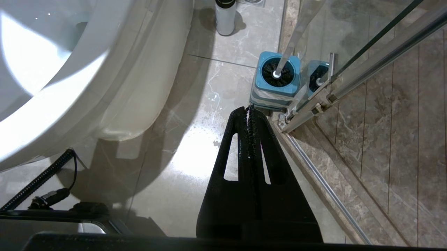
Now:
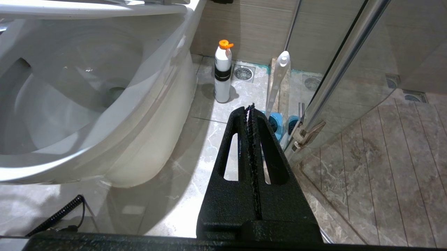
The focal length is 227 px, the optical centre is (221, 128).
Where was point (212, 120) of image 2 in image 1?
[213, 59]
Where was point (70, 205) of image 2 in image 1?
[60, 160]
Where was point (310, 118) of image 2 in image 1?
[348, 83]
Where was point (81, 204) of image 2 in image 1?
[72, 158]
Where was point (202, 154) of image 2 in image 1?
[202, 102]
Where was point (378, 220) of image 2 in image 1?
[391, 177]
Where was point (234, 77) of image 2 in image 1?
[241, 0]
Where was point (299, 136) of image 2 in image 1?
[324, 99]
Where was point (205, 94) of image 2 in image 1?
[204, 23]
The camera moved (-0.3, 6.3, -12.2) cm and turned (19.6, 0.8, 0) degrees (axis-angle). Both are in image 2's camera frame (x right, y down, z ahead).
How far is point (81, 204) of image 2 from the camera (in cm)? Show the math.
Same point in image 1: (72, 158)
Lens distortion: small
Corrected for the turn = (72, 158) rotated by (-19.6, -0.8, 0) degrees = (50, 245)
Disparity in y = 245 - 204 = 41 px
Pixels from centre = 245 - 128 = 117 px
Depth = (focal length × move down - pixels from centre × move ahead) / disparity = (227 × 6.3 - 117 × (-12.2)) / 41 = (1430.1 - (-1427.4)) / 41 = 2857.5 / 41 = 69.7 cm
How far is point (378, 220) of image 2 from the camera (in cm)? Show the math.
Same point in image 1: (391, 177)
Lens distortion: too large to triangulate
Depth ≈ 66.3 cm
